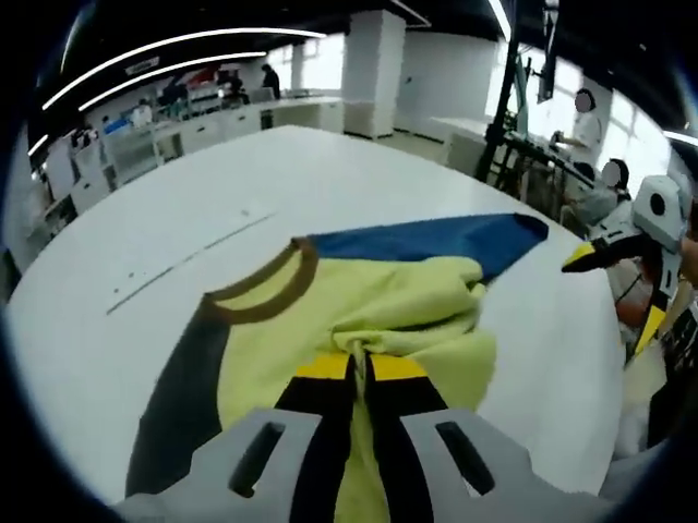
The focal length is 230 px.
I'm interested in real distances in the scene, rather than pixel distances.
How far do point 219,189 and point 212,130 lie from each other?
185.2cm

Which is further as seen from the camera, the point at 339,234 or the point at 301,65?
the point at 301,65

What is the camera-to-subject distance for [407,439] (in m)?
0.05

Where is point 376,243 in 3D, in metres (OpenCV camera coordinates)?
(0.022, -0.016, 0.274)

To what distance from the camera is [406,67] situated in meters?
3.42

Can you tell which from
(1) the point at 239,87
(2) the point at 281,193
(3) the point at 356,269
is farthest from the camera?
(1) the point at 239,87

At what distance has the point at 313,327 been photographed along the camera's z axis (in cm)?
18.3

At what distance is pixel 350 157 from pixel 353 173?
111 millimetres

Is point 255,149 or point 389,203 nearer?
point 389,203

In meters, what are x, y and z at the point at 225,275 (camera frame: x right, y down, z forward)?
(-0.145, 0.020, 0.222)

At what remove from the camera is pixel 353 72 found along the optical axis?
10.463 ft

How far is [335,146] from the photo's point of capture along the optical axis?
59.4 cm

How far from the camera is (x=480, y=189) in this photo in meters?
0.47

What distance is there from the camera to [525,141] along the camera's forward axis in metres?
0.43

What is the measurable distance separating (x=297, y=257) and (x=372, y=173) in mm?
287

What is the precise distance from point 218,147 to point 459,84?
14.295ft

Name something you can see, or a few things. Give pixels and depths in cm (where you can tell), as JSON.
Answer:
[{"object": "yellow shirt", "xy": [425, 300]}, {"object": "brown collar", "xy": [262, 294], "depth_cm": 20.5}, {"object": "black stand", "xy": [507, 98], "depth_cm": 46.0}, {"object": "grey sleeve", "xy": [180, 392]}, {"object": "white table", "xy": [218, 196], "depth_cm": 35.6}, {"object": "blue sleeve", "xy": [436, 240], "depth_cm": 29.0}]

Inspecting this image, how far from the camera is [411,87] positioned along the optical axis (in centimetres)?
363.3
